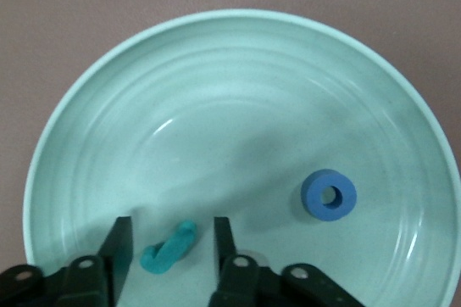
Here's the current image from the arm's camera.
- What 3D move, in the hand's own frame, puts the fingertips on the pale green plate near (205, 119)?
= 17 millimeters to the right, then 58 millimeters up, then 6 millimeters forward
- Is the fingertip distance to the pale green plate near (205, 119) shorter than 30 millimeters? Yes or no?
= no
